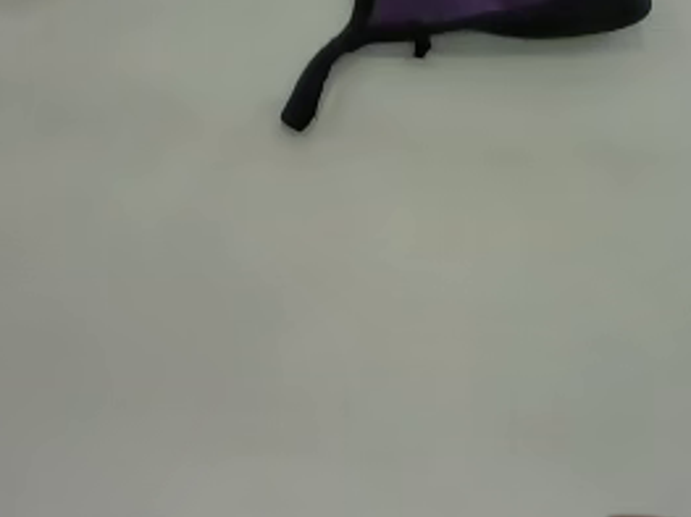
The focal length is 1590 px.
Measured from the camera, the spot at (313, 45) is 568mm away.
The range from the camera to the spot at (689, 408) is 504mm.
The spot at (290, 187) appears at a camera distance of 540mm.
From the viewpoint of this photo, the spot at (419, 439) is 498mm away.
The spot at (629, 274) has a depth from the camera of 526mm.
